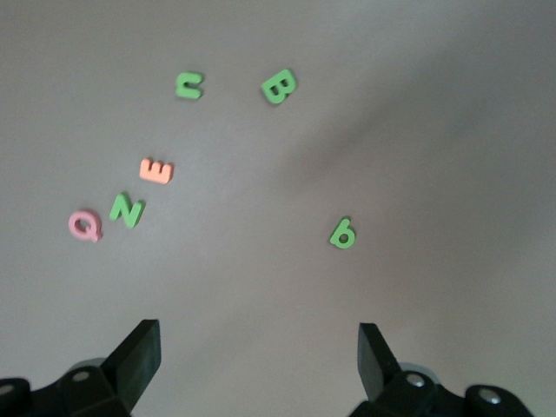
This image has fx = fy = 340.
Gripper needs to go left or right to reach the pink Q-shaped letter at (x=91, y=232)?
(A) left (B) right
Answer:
(A)
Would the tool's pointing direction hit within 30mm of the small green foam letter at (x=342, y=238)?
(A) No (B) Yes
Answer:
(A)
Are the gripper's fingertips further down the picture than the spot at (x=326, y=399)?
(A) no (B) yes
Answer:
(A)
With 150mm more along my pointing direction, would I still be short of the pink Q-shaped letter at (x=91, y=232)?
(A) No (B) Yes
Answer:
(B)
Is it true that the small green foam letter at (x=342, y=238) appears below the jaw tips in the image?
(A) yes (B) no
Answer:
(B)
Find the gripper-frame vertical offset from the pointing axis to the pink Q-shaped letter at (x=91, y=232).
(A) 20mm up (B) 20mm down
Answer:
(A)
